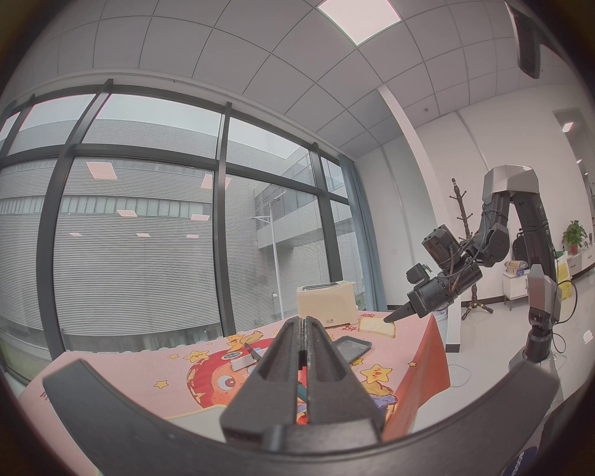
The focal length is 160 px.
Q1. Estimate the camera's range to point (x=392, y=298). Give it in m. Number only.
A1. 2.46

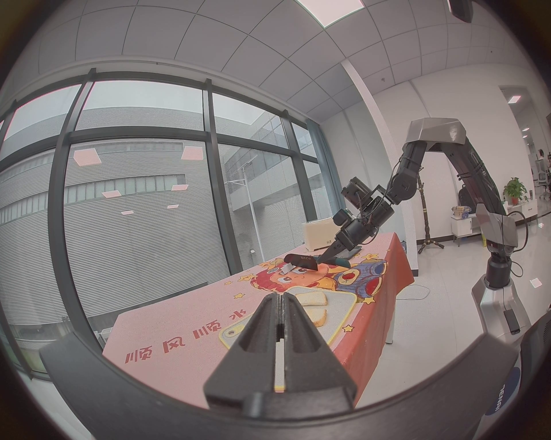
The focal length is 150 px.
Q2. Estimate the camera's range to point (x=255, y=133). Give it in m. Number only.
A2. 1.99

